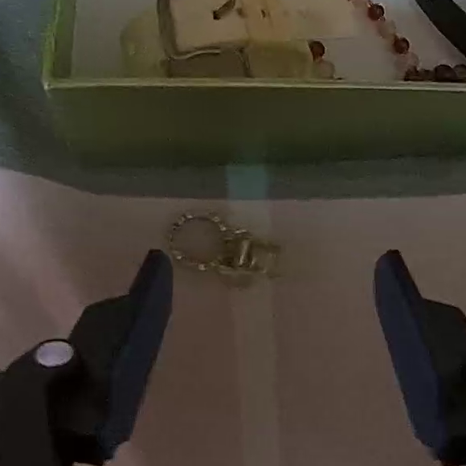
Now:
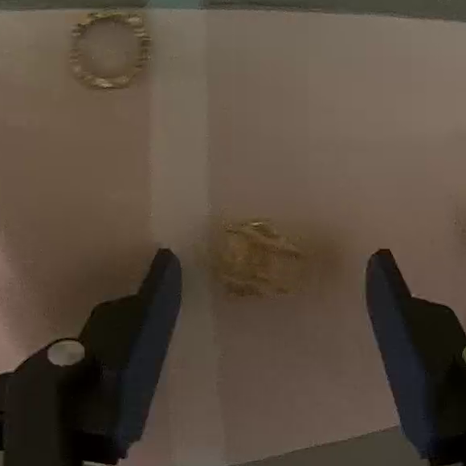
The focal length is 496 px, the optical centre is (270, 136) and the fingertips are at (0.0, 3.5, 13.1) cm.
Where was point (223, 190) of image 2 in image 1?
[286, 336]
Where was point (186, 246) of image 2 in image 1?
[260, 377]
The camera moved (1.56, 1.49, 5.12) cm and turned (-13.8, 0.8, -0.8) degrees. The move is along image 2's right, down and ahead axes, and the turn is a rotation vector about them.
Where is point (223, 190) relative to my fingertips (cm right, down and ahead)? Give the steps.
Same point in image 1: (286, 336)
Lens distortion: noticeable, but triangulation still works here
Without the rotation = (286, 336) rotated by (13.8, -0.8, 0.8) degrees = (276, 207)
Disparity in x = 276 − 223 = 53 px
Pixels from centre = 276 − 270 = 6 px
Depth = (focal length × move right − pixels from centre × move ahead) ÷ disparity = (496 × 1.56 − 6 × 5.12) ÷ 53 = (773.76 − 30.72) ÷ 53 = 743.04 ÷ 53 = 14.0 cm
Right of the camera = (x − centre x) × depth ÷ focal length = (223 − 270) × 14.0 ÷ 496 = -1.3 cm
Down from the camera = (y − centre y) × depth ÷ focal length = (190 − 136) × 14.0 ÷ 496 = 1.5 cm
Offset = (right, down, depth) − fingertips = (-1.3, 1.5, 14.0) − (0.0, 3.5, 13.1) = (-1.3, -2.0, 0.9) cm
If I closed now, would that point be between the fingertips? maybe
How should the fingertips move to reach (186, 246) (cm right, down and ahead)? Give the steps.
Same point in image 1: (260, 377)
Lens distortion: noticeable, but triangulation still works here
Without the rotation = (260, 377) rotated by (13.8, -0.8, 0.8) degrees = (252, 242)
Disparity in x = 252 − 186 = 66 px
Pixels from centre = 252 − 270 = -18 px
Depth = (focal length × move right − pixels from centre × move ahead) ÷ disparity = (496 × 1.56 − (-18) × 5.12) ÷ 66 = (773.76 − (-92.16)) ÷ 66 = 865.92 ÷ 66 = 13.1 cm
Right of the camera = (x − centre x) × depth ÷ focal length = (186 − 270) × 13.1 ÷ 496 = -2.2 cm
Down from the camera = (y − centre y) × depth ÷ focal length = (246 − 136) × 13.1 ÷ 496 = 2.9 cm
Offset = (right, down, depth) − fingertips = (-2.2, 2.9, 13.1) − (0.0, 3.5, 13.1) = (-2.2, -0.6, 0.0) cm
If I closed now, would that point be between the fingertips? maybe
